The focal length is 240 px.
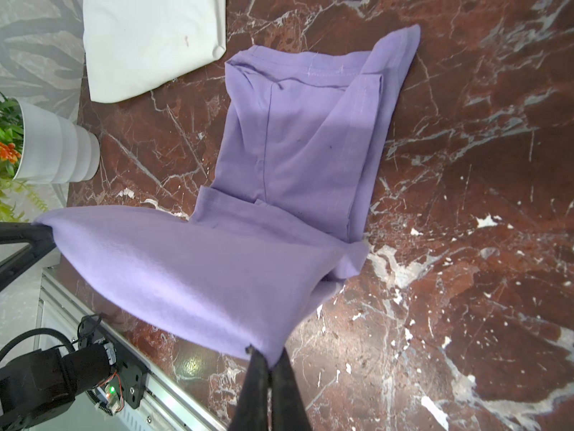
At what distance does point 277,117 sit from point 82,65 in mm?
573

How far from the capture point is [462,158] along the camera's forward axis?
217 millimetres

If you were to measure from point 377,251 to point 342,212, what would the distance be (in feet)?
0.15

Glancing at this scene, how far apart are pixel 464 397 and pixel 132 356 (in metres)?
0.45

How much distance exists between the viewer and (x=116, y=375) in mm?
396

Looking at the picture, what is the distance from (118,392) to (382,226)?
1.631 ft

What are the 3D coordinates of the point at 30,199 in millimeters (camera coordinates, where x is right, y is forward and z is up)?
(-415, 357, 25)

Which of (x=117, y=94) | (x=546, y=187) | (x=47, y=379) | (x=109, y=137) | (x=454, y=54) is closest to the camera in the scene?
(x=546, y=187)

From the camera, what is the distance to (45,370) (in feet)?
1.02

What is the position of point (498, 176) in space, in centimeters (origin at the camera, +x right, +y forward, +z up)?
(16.6, 20.8, 2.9)

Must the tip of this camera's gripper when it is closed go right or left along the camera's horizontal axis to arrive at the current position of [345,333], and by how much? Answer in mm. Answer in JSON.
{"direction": "right", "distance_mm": 67}

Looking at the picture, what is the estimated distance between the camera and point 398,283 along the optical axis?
234 mm

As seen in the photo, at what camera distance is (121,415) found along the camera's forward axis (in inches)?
15.81

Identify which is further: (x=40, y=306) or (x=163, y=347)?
(x=40, y=306)

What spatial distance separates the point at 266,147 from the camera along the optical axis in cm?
28.9

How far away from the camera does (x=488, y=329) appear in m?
0.21

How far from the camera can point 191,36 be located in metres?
0.32

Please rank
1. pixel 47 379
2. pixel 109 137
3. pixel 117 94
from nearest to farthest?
1. pixel 47 379
2. pixel 117 94
3. pixel 109 137

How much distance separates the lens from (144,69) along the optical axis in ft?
1.17

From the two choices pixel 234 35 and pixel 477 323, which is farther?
pixel 234 35

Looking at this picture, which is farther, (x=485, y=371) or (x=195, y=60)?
(x=195, y=60)

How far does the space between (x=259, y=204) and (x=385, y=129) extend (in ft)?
0.47

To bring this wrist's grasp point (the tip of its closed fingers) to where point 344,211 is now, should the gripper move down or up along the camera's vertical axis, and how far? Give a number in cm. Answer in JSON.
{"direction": "up", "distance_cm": 5.4}

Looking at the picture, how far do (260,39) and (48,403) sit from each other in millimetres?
525

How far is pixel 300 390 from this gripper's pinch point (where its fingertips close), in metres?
0.22

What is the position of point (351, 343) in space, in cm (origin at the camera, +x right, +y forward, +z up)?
(6.4, 25.0, -12.0)

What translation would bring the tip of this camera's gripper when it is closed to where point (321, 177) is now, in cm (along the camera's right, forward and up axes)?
(4.3, 16.0, 8.8)
